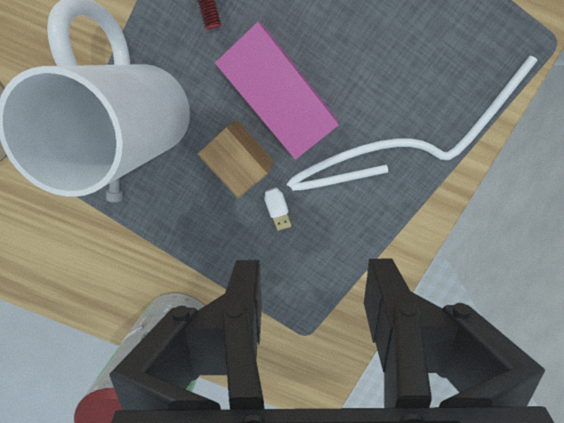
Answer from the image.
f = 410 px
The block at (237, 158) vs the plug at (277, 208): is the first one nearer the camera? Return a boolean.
true

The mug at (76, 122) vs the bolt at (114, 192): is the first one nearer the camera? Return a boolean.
true

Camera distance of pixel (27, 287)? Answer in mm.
about 382 mm

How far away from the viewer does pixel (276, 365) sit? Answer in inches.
about 15.2 in

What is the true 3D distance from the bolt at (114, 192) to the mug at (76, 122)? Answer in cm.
about 7.1 cm

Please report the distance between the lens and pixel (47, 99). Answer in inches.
about 9.4 in

